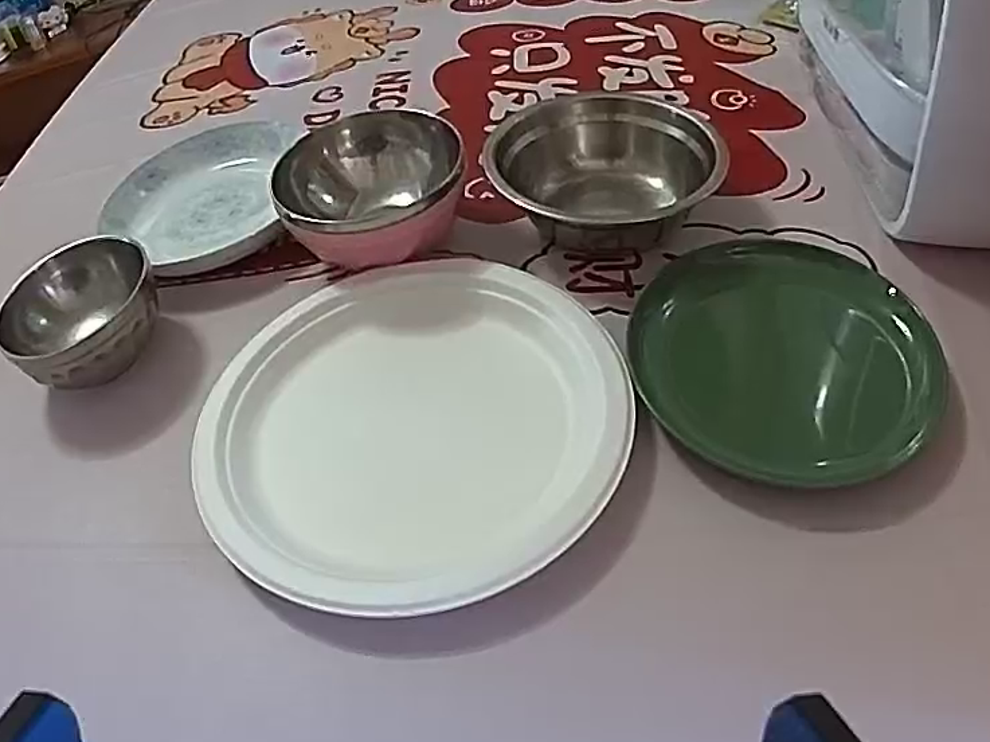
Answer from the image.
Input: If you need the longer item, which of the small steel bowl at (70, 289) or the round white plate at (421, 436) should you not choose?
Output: The small steel bowl.
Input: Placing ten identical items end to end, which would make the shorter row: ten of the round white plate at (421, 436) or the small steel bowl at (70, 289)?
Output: The small steel bowl.
